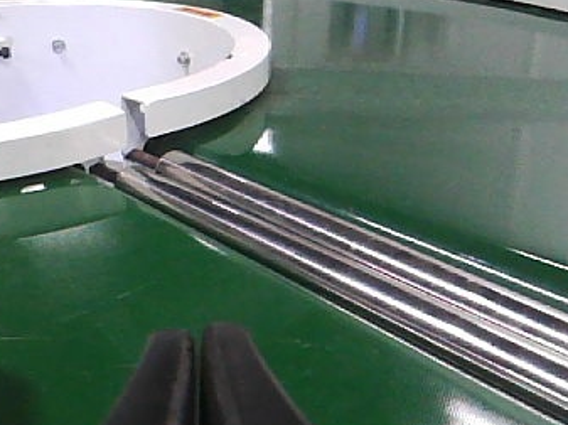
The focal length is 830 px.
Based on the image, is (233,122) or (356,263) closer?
(356,263)

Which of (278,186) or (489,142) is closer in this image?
(278,186)

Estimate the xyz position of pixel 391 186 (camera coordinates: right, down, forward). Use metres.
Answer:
(0.081, -0.020, 0.645)

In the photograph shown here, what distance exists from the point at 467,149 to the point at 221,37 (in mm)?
365

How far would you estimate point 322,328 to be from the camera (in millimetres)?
458

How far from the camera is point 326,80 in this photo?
914mm

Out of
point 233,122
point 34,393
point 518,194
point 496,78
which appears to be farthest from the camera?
point 496,78

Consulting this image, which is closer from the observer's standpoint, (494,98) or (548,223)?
(548,223)

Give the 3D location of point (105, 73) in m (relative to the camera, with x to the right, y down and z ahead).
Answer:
(-0.245, -0.192, 1.124)

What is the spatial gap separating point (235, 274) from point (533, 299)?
170 millimetres

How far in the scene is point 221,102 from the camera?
759 mm

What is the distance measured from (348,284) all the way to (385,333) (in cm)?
5.4

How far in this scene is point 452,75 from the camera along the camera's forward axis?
93.3 centimetres

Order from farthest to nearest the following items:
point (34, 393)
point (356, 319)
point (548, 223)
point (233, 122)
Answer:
point (233, 122), point (548, 223), point (356, 319), point (34, 393)

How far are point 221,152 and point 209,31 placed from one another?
33.9cm

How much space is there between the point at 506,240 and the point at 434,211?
0.190ft

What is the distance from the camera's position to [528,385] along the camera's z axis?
421 mm

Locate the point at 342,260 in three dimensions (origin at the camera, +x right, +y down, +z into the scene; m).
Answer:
(0.037, 0.030, 0.530)

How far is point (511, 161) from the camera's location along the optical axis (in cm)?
70.0

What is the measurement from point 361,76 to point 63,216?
1.490ft

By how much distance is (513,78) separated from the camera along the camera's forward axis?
928mm

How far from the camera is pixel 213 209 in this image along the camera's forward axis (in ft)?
1.958

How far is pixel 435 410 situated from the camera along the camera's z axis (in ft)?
1.308
